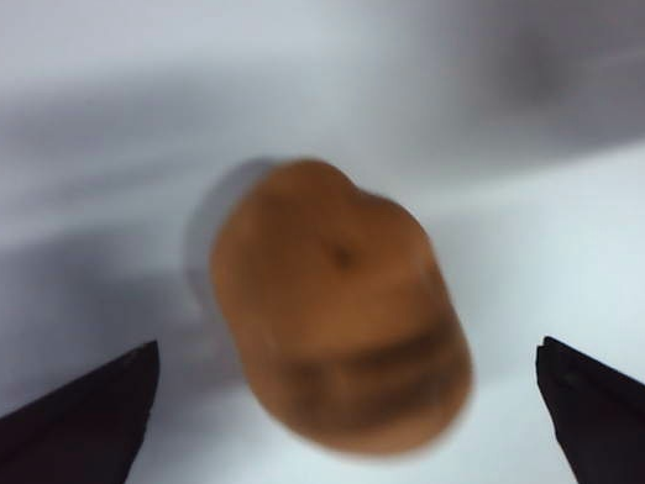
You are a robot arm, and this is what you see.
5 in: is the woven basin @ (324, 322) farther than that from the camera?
not in the image
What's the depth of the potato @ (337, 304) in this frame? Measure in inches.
6.4
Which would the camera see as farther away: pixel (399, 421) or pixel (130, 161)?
pixel (130, 161)
